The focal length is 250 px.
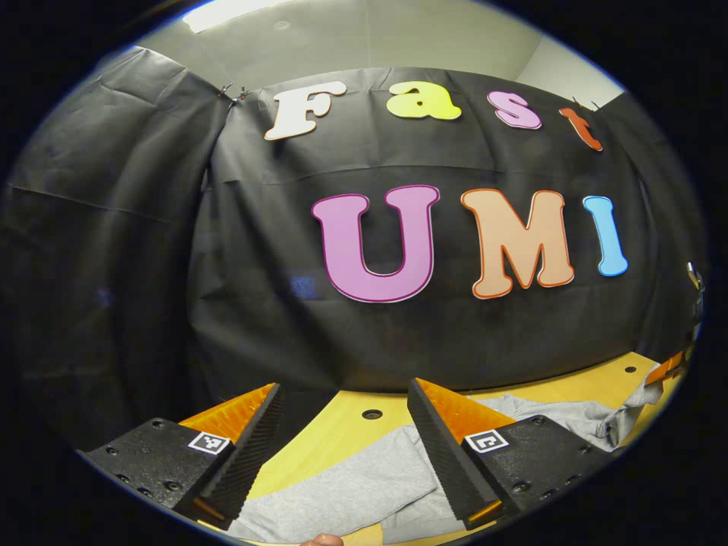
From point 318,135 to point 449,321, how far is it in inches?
29.05

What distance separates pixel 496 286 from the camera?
0.528 metres

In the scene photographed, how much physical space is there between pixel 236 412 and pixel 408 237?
53.5cm

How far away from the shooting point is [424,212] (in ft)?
1.803

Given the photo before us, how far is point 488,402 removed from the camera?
0.485 m

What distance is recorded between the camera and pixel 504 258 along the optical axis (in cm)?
52.5

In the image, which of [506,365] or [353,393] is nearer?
[506,365]

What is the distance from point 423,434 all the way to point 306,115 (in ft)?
3.137

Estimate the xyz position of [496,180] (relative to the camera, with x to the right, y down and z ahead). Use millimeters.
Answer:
(366, -284, 550)

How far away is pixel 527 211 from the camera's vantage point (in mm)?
515

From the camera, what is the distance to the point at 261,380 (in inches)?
24.43

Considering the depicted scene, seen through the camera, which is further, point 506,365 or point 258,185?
point 258,185

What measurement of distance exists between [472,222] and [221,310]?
0.744 meters

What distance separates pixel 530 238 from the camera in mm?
509

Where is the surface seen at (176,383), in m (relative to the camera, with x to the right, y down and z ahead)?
(-0.517, 0.353, 0.459)

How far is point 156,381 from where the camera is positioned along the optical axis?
0.383m
